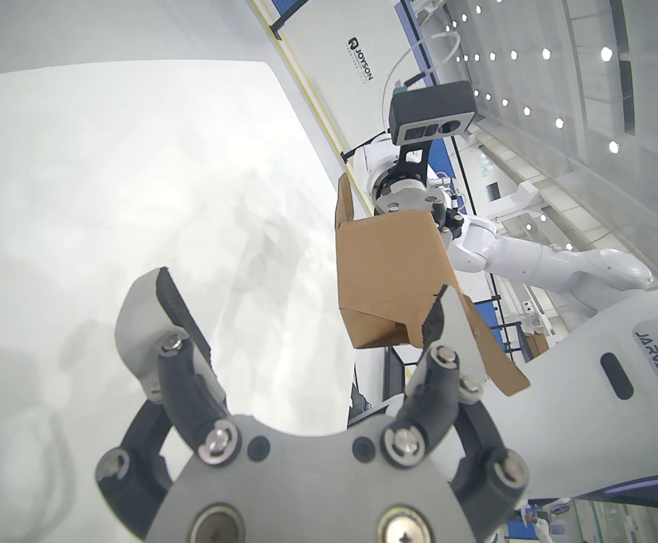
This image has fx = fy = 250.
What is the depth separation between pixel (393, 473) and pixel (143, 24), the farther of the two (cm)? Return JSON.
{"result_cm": 97.8}

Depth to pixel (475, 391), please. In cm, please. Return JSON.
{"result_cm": 7.6}

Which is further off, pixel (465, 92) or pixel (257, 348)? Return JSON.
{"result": "pixel (257, 348)"}

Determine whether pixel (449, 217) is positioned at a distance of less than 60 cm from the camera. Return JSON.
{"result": true}

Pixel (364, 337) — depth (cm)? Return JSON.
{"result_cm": 21.0}

